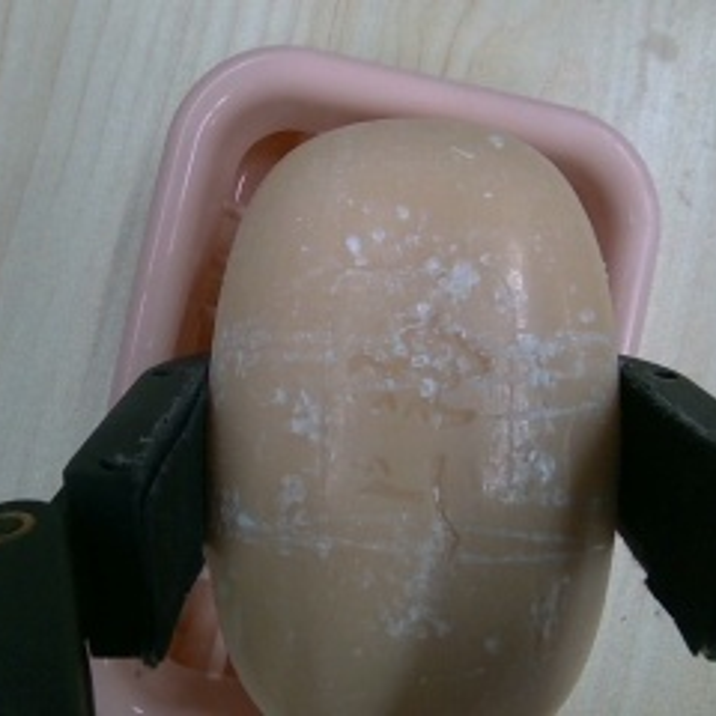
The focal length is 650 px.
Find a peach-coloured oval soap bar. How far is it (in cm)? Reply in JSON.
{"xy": [416, 350], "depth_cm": 7.5}
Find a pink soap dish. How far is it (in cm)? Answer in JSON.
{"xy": [284, 93], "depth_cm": 11.1}
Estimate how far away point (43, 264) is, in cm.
13.7
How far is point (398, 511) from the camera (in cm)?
7.4
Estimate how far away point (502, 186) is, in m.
0.08
